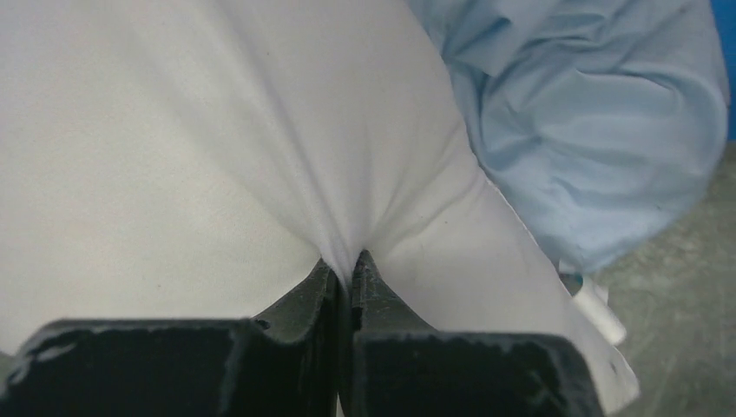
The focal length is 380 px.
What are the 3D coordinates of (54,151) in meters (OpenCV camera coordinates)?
(-0.127, -0.024, 0.150)

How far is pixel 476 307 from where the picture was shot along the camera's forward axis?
177mm

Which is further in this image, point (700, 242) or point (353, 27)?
point (700, 242)

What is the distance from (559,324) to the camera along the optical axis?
203mm

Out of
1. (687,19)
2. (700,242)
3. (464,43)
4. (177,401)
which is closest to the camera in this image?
(177,401)

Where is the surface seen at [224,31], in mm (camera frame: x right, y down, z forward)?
(-53, -66, 137)

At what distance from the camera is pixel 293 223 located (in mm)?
149

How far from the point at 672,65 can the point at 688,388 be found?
0.354m

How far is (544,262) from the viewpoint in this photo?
210 mm

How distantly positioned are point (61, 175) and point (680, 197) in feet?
1.378

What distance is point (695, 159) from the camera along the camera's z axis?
0.295m

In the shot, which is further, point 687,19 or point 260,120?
point 687,19

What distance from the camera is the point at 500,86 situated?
0.302 metres

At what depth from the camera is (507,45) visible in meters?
0.260

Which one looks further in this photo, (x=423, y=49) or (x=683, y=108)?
(x=683, y=108)

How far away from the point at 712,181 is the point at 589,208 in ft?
0.589

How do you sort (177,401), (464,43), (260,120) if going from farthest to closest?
(464,43), (260,120), (177,401)

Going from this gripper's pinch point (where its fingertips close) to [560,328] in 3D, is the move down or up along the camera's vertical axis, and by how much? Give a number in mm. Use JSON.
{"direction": "down", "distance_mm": 47}

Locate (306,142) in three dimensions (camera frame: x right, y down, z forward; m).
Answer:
(-0.023, -0.026, 0.143)

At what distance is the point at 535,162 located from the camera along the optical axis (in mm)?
322

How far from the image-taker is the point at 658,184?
303 millimetres

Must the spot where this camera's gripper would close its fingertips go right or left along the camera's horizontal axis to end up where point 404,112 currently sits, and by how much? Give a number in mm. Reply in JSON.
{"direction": "right", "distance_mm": 22}

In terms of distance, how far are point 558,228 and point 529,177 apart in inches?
2.09

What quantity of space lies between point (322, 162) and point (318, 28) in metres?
0.053

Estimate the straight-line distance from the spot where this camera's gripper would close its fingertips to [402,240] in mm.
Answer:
26

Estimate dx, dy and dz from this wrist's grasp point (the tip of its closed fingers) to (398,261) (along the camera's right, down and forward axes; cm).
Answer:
(2.0, 0.4, 1.3)

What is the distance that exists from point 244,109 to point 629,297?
1.400 ft
